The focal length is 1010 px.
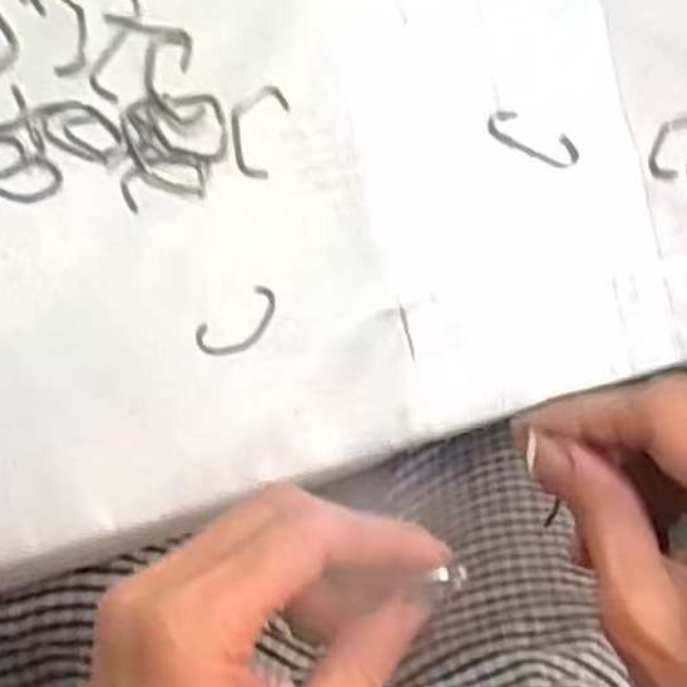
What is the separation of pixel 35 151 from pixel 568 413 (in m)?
0.205

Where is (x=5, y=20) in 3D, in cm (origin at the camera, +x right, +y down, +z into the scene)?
(-11.5, -10.9, 35.8)

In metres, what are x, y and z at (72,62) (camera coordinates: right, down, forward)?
(-0.094, -0.096, 0.360)

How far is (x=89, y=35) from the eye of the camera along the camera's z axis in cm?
36.1

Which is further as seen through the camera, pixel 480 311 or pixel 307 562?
pixel 480 311

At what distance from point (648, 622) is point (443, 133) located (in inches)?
7.86

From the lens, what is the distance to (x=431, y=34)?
38.3 cm

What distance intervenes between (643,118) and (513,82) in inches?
2.04

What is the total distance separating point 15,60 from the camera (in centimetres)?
35.7

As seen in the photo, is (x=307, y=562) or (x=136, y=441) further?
(x=136, y=441)

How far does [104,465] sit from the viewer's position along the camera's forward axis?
353 millimetres

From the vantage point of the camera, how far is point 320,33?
37.5cm

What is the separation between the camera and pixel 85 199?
1.176 feet

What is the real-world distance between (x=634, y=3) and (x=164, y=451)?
0.244m

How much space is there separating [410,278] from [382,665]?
0.155 m

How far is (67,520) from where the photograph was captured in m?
0.349

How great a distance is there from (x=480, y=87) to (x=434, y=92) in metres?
0.018

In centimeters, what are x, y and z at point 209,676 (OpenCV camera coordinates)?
(-3.2, 7.9, 23.4)

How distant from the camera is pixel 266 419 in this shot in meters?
0.360

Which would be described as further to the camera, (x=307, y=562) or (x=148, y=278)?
(x=148, y=278)

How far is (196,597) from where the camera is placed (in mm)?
237
